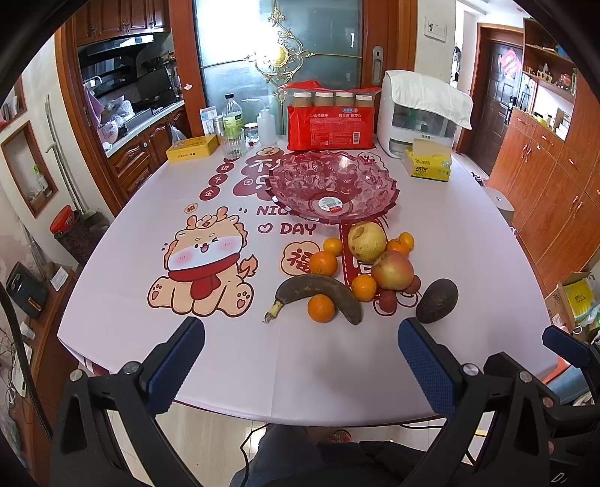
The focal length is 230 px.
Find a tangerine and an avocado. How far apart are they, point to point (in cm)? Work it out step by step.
Tangerine: at (321, 308), depth ≈ 31.5 cm
Avocado: at (440, 298), depth ≈ 29.6 cm
Offset across the image ≈ 18.2 cm
Depth offset = 31.5 - 29.6 = 1.9 cm
Distance = √(offset across the image² + depth offset²) = √(18.2² + 1.9²) = 18.3 cm
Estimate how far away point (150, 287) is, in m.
0.375
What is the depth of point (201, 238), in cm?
45.5
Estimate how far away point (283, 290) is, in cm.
34.7
